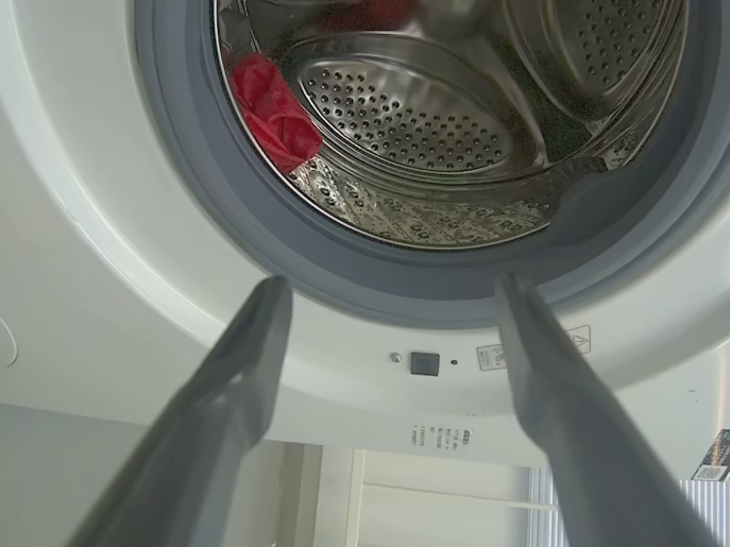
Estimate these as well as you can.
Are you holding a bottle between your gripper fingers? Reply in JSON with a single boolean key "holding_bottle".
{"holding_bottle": false}
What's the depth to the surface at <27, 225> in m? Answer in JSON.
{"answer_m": 0.367}
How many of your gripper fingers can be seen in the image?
Two of my gripper fingers can be seen.
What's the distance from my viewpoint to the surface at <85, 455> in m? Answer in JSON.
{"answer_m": 0.735}
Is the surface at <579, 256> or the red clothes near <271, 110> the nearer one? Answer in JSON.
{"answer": "surface at <579, 256>"}
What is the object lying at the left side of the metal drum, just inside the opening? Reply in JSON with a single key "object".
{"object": "red cloth"}
